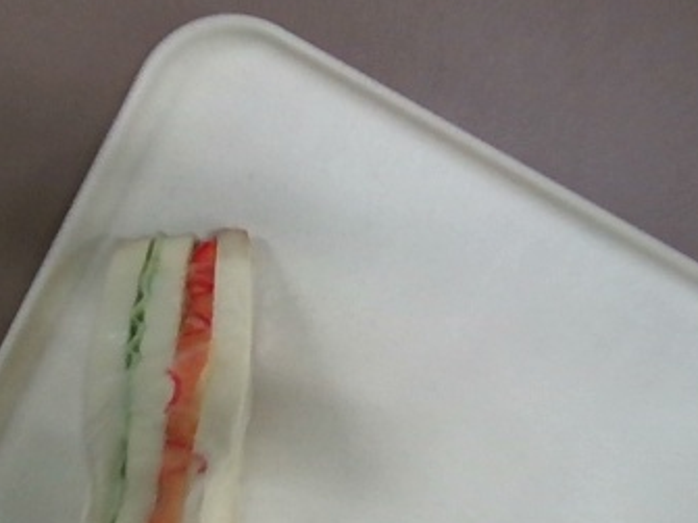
What's the z-distance of point (367, 196) from the camera? A rough figure will do.
Answer: 284 mm
From where the camera is, is the cream tray at (601, 424) the more distant one compared to the sandwich at (165, 463)? Answer yes or no.
Answer: yes
Based on this photo, what's the distance between the cream tray at (601, 424) and point (107, 251)? A rough figure will do.
Answer: 188 mm
